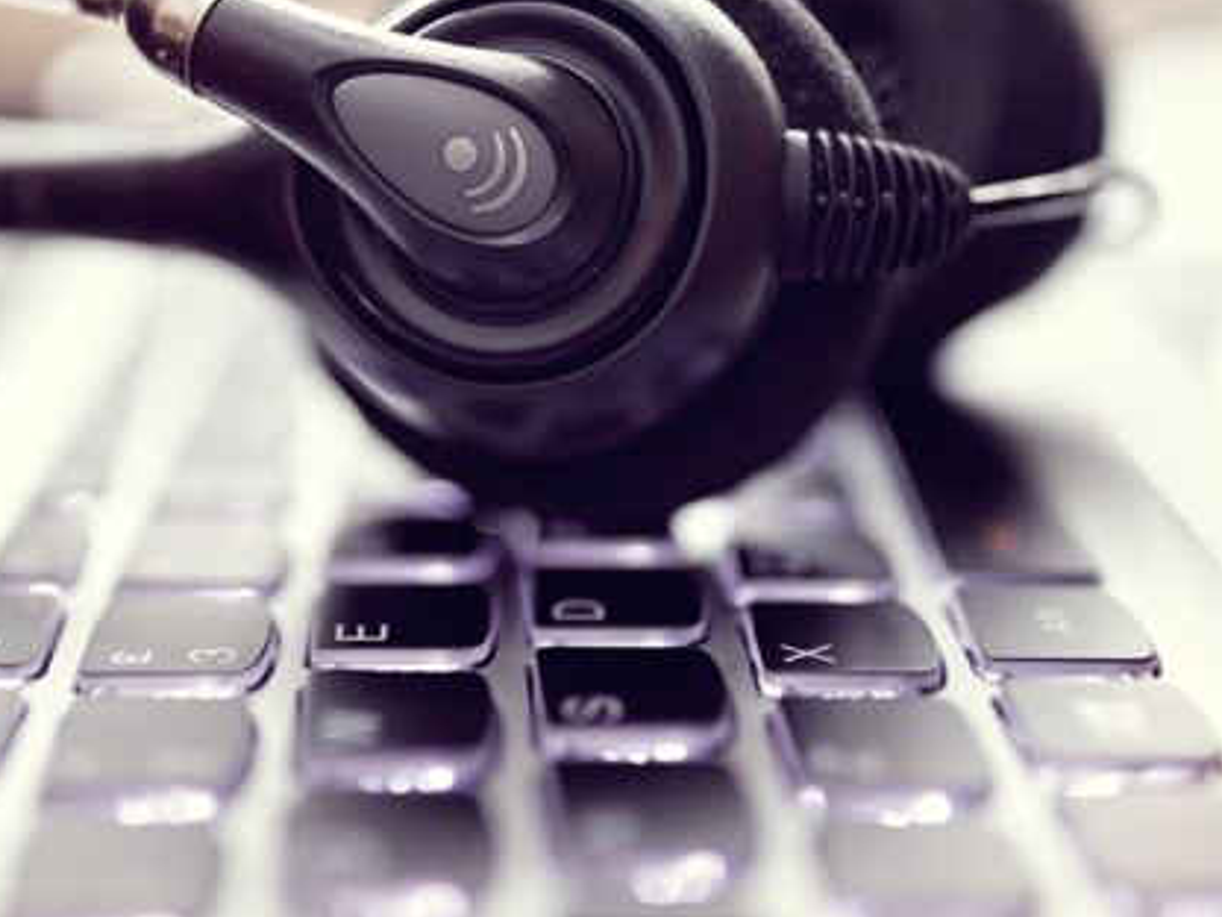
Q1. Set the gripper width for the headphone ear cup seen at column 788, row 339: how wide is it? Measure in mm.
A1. 51 mm.

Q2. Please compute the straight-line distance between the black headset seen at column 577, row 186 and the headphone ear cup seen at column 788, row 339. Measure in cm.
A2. 2.7 cm.

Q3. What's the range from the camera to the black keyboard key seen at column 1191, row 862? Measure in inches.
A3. 5.7 in.

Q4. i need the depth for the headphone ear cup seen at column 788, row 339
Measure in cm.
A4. 17.3 cm.

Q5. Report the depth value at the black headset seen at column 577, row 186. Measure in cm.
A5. 16.1 cm.

